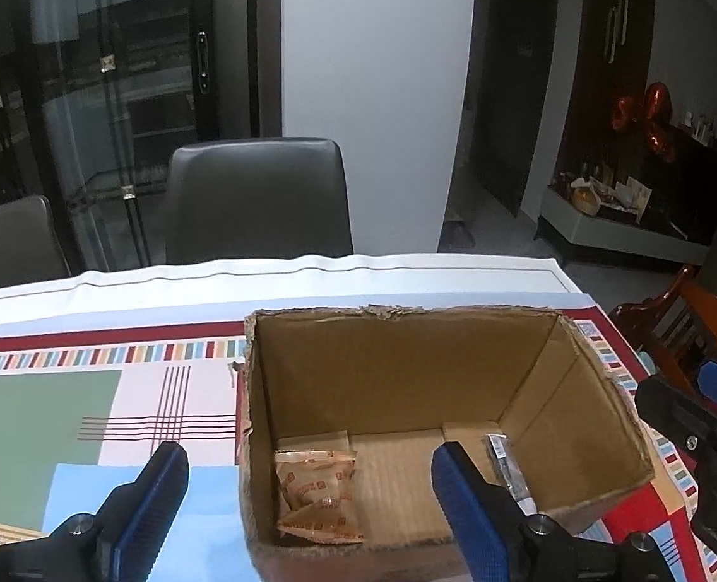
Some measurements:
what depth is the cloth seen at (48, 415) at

~303mm

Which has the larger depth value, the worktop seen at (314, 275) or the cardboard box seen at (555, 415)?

The worktop

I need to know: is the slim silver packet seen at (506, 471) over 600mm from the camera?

No

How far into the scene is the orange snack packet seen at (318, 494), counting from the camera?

~242mm

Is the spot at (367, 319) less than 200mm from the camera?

No

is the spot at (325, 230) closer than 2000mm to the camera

Yes

